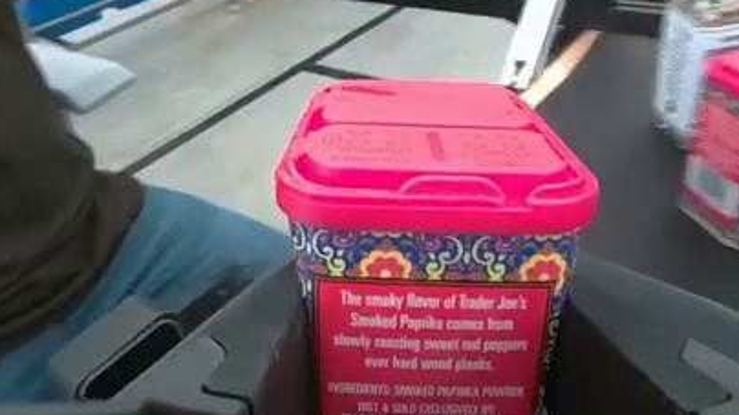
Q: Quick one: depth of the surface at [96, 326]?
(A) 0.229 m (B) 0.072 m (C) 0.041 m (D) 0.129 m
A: A
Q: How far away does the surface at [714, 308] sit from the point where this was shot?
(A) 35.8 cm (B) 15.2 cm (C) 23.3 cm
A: B
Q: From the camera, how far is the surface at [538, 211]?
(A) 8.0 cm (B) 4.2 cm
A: A
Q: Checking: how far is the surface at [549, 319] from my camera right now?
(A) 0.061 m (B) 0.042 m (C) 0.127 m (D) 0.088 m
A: D
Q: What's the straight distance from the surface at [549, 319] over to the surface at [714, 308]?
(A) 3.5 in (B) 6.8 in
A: A
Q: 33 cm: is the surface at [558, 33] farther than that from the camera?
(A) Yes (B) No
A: A
